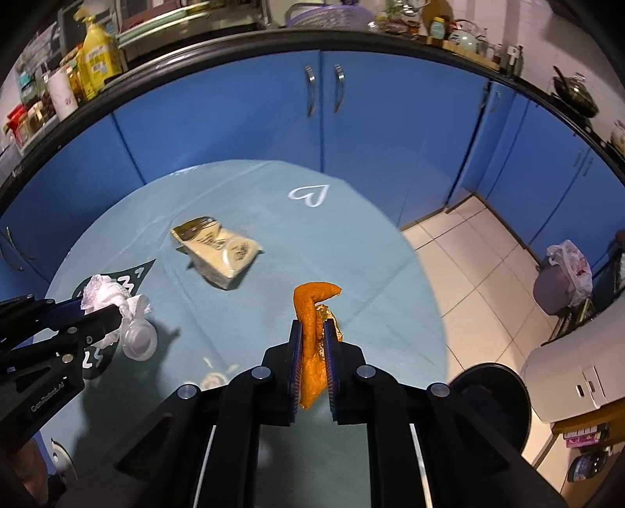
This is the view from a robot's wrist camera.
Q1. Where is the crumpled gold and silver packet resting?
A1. It is lying on the round table covered with a blue-green cloth.

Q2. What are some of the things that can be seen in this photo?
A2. There is a round table, a crumpled packet, an orange item in a gripper, blue cabinets, a yellow bottle and bins.

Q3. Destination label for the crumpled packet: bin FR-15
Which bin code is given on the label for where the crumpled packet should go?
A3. FR-15

Q4. Give the range difference of the round desk at (352, 235) relative to the point at (311, 332).
A4. It's 12.7 centimeters deeper.

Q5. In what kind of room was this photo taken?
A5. A kitchen

